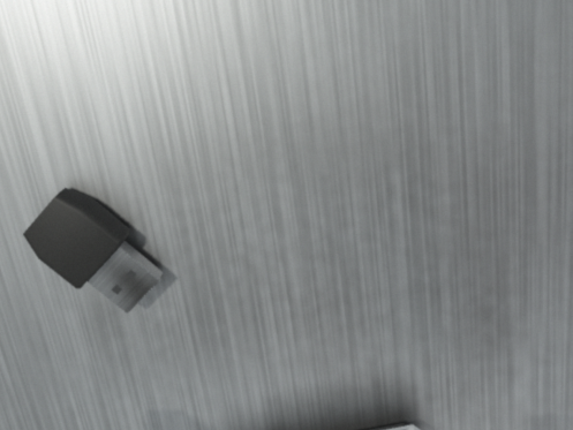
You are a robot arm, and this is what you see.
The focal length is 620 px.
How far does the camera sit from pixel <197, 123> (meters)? Maybe 0.136 m.
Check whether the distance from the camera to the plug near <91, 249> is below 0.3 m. yes
